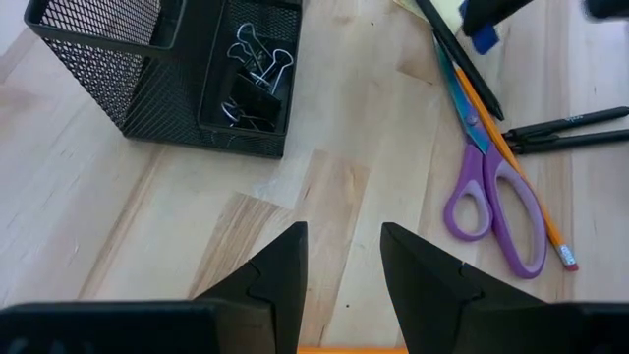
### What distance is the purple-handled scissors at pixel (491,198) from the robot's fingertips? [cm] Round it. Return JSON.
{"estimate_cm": 18}

